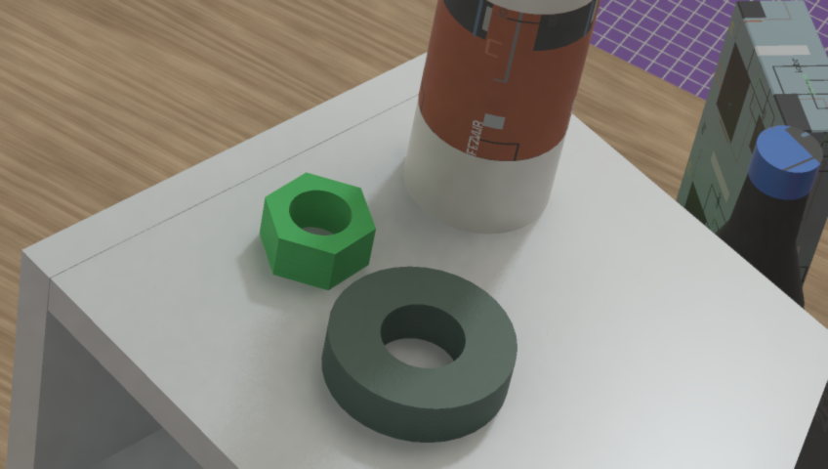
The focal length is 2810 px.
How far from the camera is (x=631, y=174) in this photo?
1.145 m

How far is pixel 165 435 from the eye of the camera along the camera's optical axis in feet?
3.884

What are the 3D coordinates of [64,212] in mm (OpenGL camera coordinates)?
(-183, 12, -1476)

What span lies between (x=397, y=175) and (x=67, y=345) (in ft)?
0.485

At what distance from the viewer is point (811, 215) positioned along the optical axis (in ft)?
4.480

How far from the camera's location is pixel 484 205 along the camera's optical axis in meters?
1.097

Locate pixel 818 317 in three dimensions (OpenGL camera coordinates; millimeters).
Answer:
(217, -44, -1505)

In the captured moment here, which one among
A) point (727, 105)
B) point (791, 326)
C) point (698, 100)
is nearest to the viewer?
point (791, 326)

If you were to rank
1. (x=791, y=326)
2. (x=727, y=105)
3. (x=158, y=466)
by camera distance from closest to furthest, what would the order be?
(x=791, y=326) < (x=158, y=466) < (x=727, y=105)

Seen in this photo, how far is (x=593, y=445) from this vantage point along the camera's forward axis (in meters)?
1.039

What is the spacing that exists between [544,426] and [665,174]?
0.543 m

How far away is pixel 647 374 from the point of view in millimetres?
1068

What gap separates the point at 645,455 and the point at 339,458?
11.5 centimetres

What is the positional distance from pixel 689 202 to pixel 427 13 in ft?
0.812

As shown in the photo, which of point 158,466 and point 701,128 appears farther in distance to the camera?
point 701,128

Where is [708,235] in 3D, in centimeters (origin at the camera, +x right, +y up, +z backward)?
(11.8, -0.1, -112.7)

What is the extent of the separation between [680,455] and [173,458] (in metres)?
0.241

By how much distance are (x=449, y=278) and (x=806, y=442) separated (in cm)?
24.2

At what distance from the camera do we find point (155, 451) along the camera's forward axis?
3.861 feet

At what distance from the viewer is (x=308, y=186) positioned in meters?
1.083

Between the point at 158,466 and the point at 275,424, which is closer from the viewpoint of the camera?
the point at 275,424

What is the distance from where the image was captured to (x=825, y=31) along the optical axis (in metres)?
3.009
